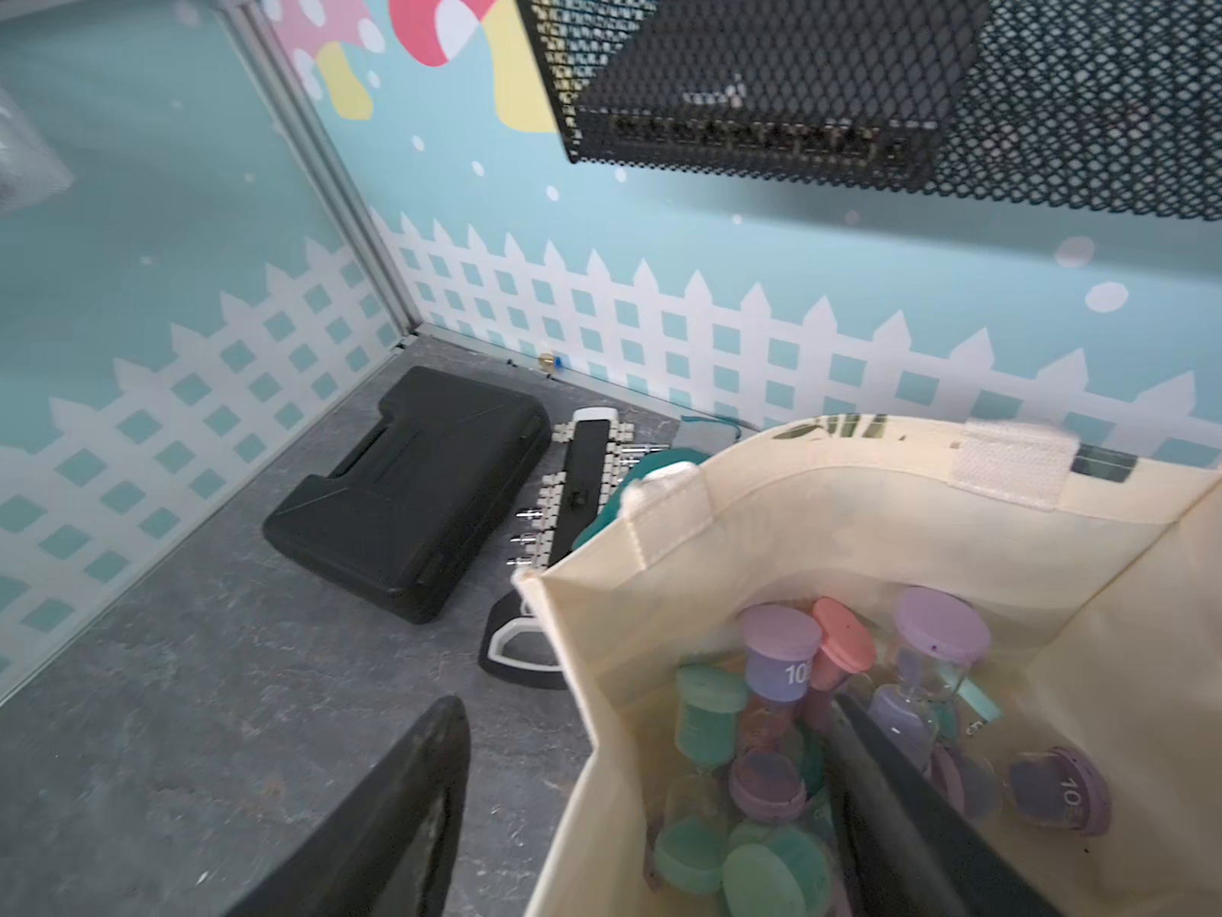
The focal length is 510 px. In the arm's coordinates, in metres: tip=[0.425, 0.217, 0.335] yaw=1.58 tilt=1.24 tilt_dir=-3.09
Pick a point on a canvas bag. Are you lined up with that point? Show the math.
Canvas bag: at (1150, 663)
Going straight down, the gripper lands at: (708, 912)
Error right in the image ~ 0.203 m
Error up in the image ~ 0.065 m
Image right, in the arm's axes = (cos(yaw), sin(yaw)) = (cos(1.58), sin(1.58)) = (-0.009, 1.000)
Image up, in the arm's axes = (-sin(yaw), cos(yaw)) = (-1.000, -0.009)
Move = error right * image right + error up * image up = 0.203 * (-0.009, 1.000) + 0.065 * (-1.000, -0.009) = (-0.067, 0.202) m
New position = tip + move = (0.425, 0.217) + (-0.067, 0.202) = (0.358, 0.419) m
Length of the move = sqrt((-0.067)**2 + 0.202**2) = 0.213 m
Lined up (within 0.02 m)? 0.213 >= 0.02, so no
